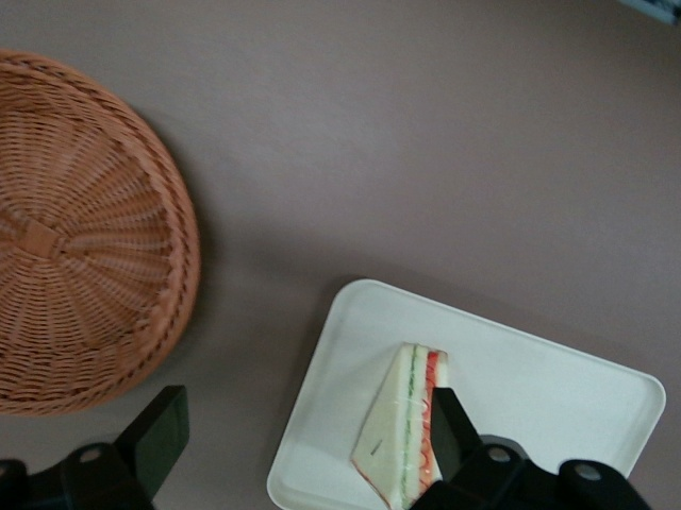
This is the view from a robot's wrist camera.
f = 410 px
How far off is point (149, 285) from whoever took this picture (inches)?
15 in.
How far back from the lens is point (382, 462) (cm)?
37 cm.
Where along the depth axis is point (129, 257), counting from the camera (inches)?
15 in.
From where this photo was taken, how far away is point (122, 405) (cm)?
41 cm.
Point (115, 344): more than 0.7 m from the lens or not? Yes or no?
No.
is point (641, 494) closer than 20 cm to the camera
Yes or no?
No.
